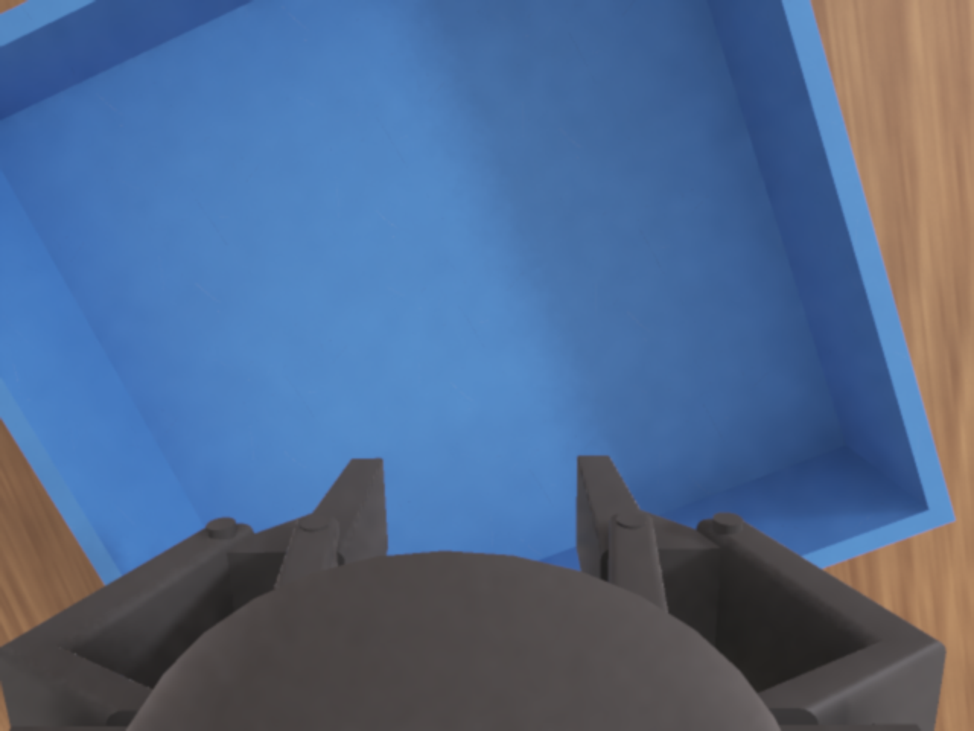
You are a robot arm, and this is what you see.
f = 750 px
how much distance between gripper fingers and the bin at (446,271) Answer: Around 4.0 in
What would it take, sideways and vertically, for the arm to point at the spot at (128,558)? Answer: Left: 4.1 in and down: 1.6 in
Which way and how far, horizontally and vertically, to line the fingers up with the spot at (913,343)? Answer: Right: 5.5 in and up: 0.4 in
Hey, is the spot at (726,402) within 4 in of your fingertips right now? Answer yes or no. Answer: No
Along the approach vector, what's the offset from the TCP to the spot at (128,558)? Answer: Around 2.0 in
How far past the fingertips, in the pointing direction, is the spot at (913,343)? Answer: Around 4.0 in
